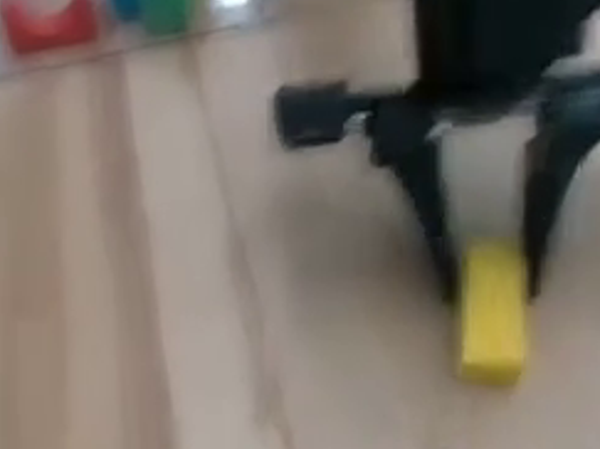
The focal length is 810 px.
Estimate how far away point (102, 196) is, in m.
0.448
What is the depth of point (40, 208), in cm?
44.9
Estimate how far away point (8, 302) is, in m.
0.406
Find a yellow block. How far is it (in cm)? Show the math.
Position in the image: (492, 319)
Edge pixels: (460, 312), (524, 312)
Apparent span = 524 - 460 = 64 px
Physical span: about 2.6 cm
Depth = focal length * physical span / apparent span = 810 * 2.6 / 64 = 32.9 cm
